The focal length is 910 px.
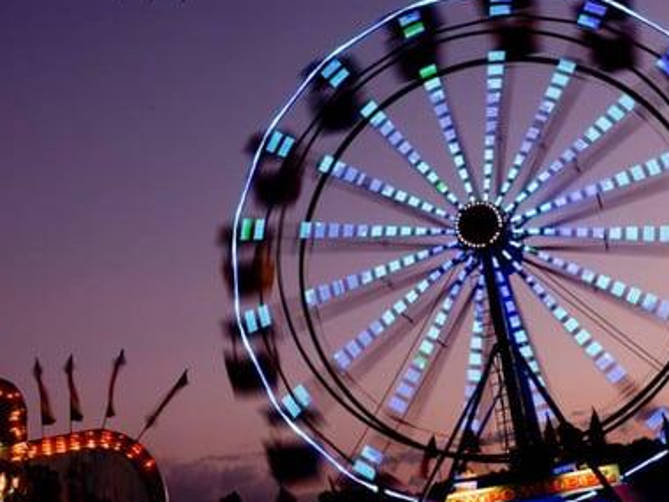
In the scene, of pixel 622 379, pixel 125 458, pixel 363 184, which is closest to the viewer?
pixel 622 379

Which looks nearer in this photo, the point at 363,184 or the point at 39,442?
the point at 363,184

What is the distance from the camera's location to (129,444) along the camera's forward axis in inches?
984

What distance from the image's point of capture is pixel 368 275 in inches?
770

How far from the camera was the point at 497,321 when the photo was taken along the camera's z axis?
18865 millimetres

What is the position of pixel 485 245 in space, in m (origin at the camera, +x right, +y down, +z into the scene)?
(3.22, -0.11, 19.33)

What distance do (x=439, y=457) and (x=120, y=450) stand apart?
1127cm

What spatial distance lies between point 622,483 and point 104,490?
541 inches

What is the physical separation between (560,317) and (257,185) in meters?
7.11

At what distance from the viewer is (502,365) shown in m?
19.1

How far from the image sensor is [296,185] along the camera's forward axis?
20021 mm

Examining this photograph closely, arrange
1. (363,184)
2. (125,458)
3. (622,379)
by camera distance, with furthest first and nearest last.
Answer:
(125,458), (363,184), (622,379)

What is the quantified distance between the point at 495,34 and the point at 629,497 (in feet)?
32.8

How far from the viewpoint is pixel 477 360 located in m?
18.7

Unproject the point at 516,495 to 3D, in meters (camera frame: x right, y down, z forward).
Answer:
(3.58, 4.82, 17.72)

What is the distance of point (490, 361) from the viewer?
56.6 feet

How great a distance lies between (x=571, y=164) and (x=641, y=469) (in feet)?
20.5

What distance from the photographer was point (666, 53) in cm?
1766

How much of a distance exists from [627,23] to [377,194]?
20.3 ft

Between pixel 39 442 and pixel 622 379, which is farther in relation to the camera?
pixel 39 442

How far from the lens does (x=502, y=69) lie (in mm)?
19424

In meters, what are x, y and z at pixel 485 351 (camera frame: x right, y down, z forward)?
(3.14, 2.09, 18.83)

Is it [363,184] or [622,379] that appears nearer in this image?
[622,379]
